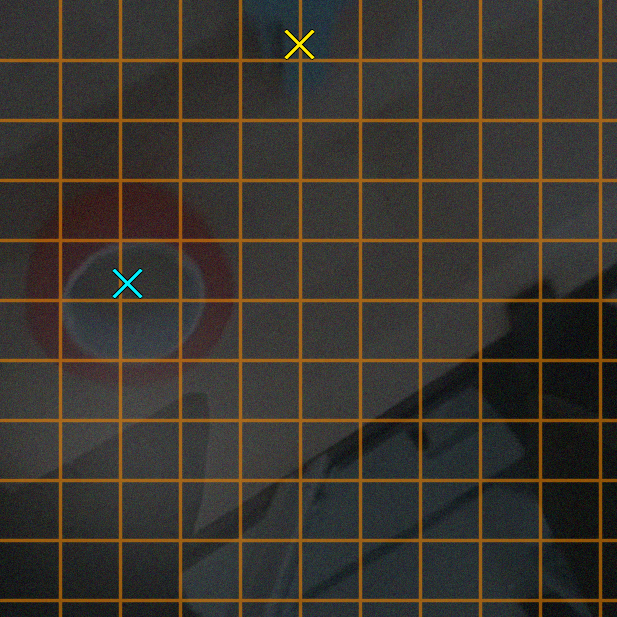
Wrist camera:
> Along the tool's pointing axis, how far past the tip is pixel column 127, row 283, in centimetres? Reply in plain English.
Approximately 8.6 centimetres.
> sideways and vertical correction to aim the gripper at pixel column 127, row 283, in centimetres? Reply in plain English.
7.4 centimetres to the left and 0.0 centimetres up should do it.
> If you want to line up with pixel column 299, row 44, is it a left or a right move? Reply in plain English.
Confirmed: left.
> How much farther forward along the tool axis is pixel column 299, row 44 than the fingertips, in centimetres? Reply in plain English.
Around 7.0 centimetres to go.
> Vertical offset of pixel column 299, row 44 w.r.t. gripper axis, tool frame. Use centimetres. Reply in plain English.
Nudge it 7.3 centimetres up.
